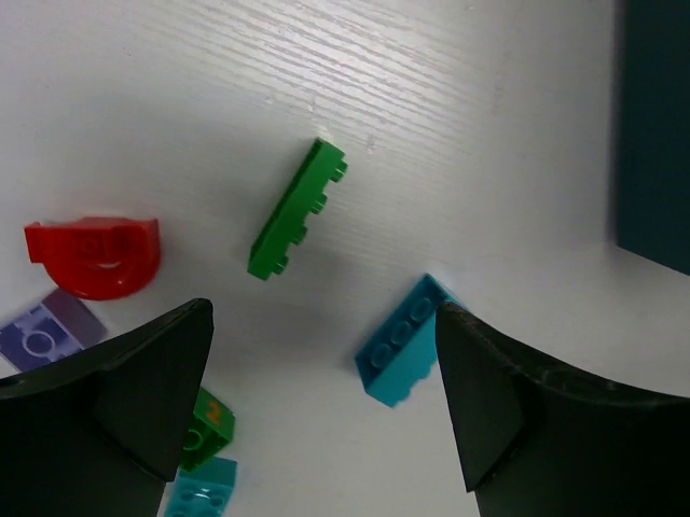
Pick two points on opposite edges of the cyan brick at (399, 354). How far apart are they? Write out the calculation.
Real size ≈ 6.3 cm
Edge pixels: (366, 392), (451, 295)
Size in pixels = sqrt((451 - 366)^2 + (392 - 295)^2) = 129 px
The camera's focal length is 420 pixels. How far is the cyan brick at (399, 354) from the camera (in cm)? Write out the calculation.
Distance from the camera = focal length * real size / size in pixels = 420 * 6.3 / 129 = 20.5 cm
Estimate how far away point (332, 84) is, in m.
0.188
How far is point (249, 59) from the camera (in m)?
0.180
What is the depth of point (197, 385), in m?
0.135
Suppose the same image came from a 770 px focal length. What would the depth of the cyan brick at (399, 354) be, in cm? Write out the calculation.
Distance from the camera = focal length * real size / size in pixels = 770 * 6.3 / 129 = 37.6 cm
